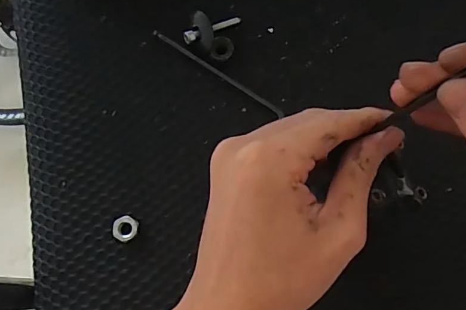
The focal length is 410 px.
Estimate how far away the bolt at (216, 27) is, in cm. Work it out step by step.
Edge pixels: (184, 39), (240, 18)
Actual span ≈ 4.5 cm
Apparent span = √((240 − 184)² + (39 − 18)²) = 60 px
Distance from the camera = focal length × actual span / apparent span = 410 × 4.5 / 60 = 30.8 cm
